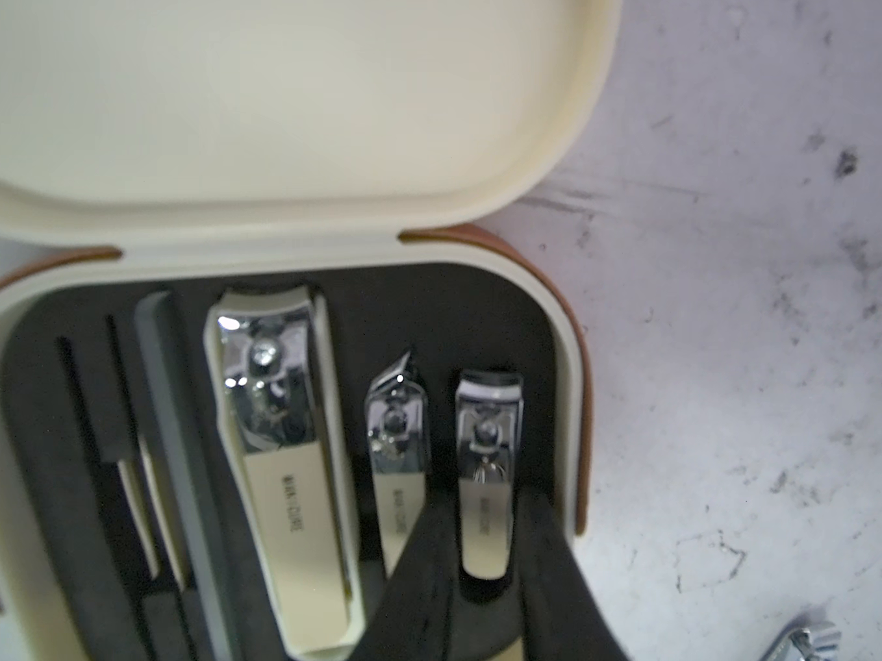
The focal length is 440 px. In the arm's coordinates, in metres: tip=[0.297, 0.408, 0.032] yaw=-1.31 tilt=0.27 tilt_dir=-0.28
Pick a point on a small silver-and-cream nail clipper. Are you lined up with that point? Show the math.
Small silver-and-cream nail clipper: at (481, 460)
Spot straight below the gripper: (484, 516)
Offset right in the image ≈ -0.002 m
Offset up in the image ≈ 0.017 m
Image right, in the arm's axes = (cos(yaw), sin(yaw)) = (cos(-1.31), sin(-1.31)) = (0.258, -0.966)
Image up, in the arm's axes = (-sin(yaw), cos(yaw)) = (0.966, 0.258)
Move = offset right · image right + offset up · image up = -0.002 · (0.258, -0.966) + 0.017 · (0.966, 0.258) = (0.016, 0.006) m
New position = tip + move = (0.297, 0.408) + (0.016, 0.006) = (0.313, 0.414) m
Length of the move = √(0.016² + 0.006²) = 0.017 m
Lined up (within 0.02 m)? 0.017 < 0.02, so yes
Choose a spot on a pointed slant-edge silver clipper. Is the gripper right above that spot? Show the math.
Pointed slant-edge silver clipper: at (395, 432)
Spot straight below the gripper: (484, 516)
Offset right in the image ≈ -0.018 m
Offset up in the image ≈ 0.023 m
Image right, in the arm's axes = (cos(yaw), sin(yaw)) = (cos(-1.31), sin(-1.31)) = (0.258, -0.966)
Image up, in the arm's axes = (-sin(yaw), cos(yaw)) = (0.966, 0.258)
Move = offset right · image right + offset up · image up = -0.018 · (0.258, -0.966) + 0.023 · (0.966, 0.258) = (0.018, 0.023) m
New position = tip + move = (0.297, 0.408) + (0.018, 0.023) = (0.315, 0.431) m
Length of the move = √(0.018² + 0.023²) = 0.029 m
Lined up (within 0.02 m)? 0.029 ≥ 0.02, so no
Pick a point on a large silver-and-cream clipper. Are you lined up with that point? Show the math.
Large silver-and-cream clipper: at (278, 426)
Spot straight below the gripper: (484, 516)
Offset right in the image ≈ -0.038 m
Offset up in the image ≈ 0.028 m
Image right, in the arm's axes = (cos(yaw), sin(yaw)) = (cos(-1.31), sin(-1.31)) = (0.258, -0.966)
Image up, in the arm's axes = (-sin(yaw), cos(yaw)) = (0.966, 0.258)
Move = offset right · image right + offset up · image up = -0.038 · (0.258, -0.966) + 0.028 · (0.966, 0.258) = (0.017, 0.044) m
New position = tip + move = (0.297, 0.408) + (0.017, 0.044) = (0.314, 0.452) m
Length of the move = √(0.017² + 0.044²) = 0.047 m
Lined up (within 0.02 m)? 0.047 ≥ 0.02, so no
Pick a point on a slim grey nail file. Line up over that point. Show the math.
Slim grey nail file: at (169, 426)
Spot straight below the gripper: (484, 516)
Offset right in the image ≈ -0.057 m
Offset up in the image ≈ 0.028 m
Image right, in the arm's axes = (cos(yaw), sin(yaw)) = (cos(-1.31), sin(-1.31)) = (0.258, -0.966)
Image up, in the arm's axes = (-sin(yaw), cos(yaw)) = (0.966, 0.258)
Move = offset right · image right + offset up · image up = -0.057 · (0.258, -0.966) + 0.028 · (0.966, 0.258) = (0.012, 0.062) m
New position = tip + move = (0.297, 0.408) + (0.012, 0.062) = (0.309, 0.470) m
Length of the move = √(0.012² + 0.062²) = 0.063 m
Already lined up (within 0.02 m)? 0.063 ≥ 0.02, so no
